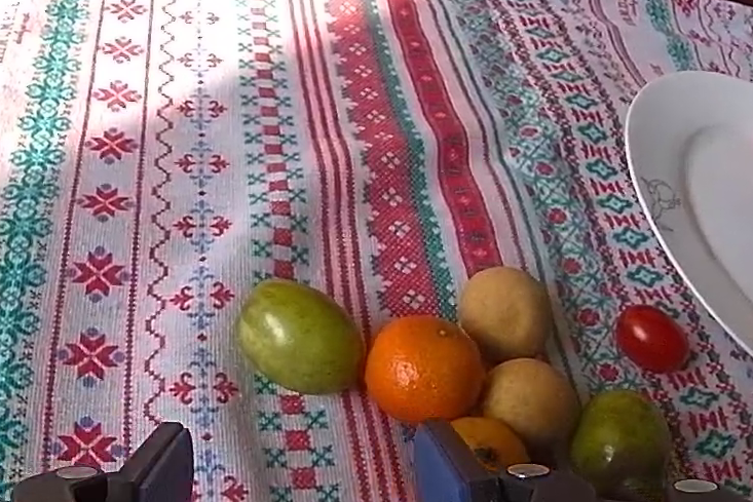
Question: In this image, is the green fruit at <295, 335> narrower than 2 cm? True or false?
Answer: false

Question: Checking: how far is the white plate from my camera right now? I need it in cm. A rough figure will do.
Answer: It's about 29 cm away.

